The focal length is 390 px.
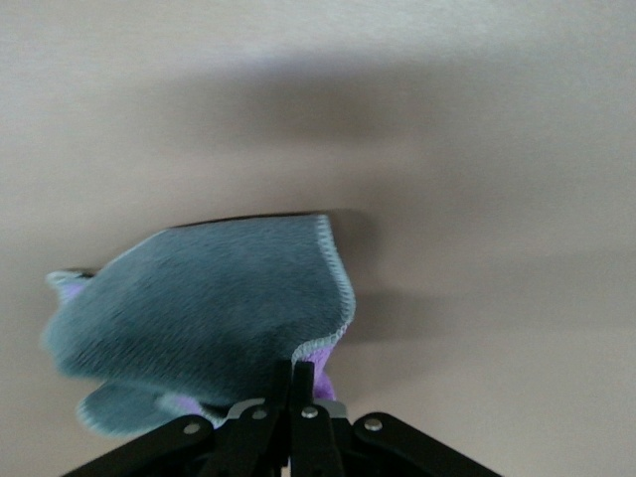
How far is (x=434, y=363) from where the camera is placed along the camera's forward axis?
0.208 metres

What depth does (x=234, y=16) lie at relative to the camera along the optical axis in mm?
145

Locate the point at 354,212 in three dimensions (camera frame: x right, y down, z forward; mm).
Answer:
(15, -13, 175)

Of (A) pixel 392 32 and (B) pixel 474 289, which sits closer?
(A) pixel 392 32

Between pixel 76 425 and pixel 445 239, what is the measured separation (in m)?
0.273

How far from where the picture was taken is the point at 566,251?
172mm

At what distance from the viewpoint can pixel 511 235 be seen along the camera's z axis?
172 mm

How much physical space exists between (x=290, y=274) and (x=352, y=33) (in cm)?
10.0

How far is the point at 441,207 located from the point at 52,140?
0.179 m

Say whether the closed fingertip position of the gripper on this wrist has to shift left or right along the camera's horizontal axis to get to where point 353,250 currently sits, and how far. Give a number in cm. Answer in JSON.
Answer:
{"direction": "right", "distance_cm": 2.6}

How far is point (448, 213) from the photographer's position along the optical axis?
0.170 metres

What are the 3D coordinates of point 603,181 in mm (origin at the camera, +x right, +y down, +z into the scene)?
(117, -24, 157)

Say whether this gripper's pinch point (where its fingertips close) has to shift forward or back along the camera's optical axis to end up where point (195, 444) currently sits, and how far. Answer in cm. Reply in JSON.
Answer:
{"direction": "back", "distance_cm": 6.0}

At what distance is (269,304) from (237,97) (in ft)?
0.291

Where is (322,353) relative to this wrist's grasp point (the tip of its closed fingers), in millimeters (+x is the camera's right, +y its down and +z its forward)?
(12, -11, 0)

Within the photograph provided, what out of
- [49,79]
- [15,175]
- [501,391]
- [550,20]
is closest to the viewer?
[550,20]

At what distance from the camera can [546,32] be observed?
137 millimetres

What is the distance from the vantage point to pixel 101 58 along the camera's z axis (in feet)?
0.513

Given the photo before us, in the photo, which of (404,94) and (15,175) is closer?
(404,94)

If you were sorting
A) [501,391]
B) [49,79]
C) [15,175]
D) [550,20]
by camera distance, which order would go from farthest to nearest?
[501,391]
[15,175]
[49,79]
[550,20]

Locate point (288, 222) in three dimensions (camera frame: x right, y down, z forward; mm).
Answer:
(-14, -8, 175)

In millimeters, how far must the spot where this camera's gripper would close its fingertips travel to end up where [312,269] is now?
48

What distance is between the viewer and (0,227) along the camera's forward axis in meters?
0.197

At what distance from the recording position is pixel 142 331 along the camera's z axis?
0.166 metres

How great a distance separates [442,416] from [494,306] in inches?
3.18

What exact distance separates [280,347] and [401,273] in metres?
0.068

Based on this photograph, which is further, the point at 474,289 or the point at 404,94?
the point at 474,289
